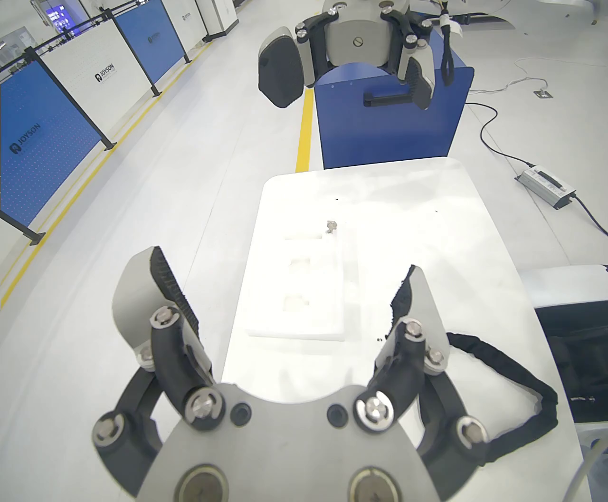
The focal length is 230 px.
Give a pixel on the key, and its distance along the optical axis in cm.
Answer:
(330, 226), 56.0 cm

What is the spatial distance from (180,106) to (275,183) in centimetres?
317.6

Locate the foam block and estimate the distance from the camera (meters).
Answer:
(305, 289), 0.484 meters

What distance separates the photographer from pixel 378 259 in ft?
1.72

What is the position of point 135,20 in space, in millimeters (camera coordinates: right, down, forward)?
(-2275, -3446, 2965)

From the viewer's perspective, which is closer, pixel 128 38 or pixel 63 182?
pixel 63 182

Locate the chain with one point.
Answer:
[503, 365]

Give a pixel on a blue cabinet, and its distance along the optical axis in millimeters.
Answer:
(390,119), 644 millimeters

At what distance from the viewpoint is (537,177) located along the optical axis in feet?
3.87

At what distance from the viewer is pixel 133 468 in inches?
2.11

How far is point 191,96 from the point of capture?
308.1 cm

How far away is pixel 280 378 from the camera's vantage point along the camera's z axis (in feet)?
1.39

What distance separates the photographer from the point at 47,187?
83.30 inches

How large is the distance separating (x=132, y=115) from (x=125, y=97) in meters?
0.32

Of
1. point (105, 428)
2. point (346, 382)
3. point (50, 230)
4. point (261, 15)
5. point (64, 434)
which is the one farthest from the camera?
point (261, 15)

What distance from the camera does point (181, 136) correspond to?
246.2 centimetres

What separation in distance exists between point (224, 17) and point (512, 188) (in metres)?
6.32

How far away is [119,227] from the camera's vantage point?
5.920 feet

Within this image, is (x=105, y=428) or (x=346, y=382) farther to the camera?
(x=346, y=382)

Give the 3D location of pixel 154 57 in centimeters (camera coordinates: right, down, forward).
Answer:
(-218.7, -317.9, 340.4)

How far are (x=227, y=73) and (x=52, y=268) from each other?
3.36m
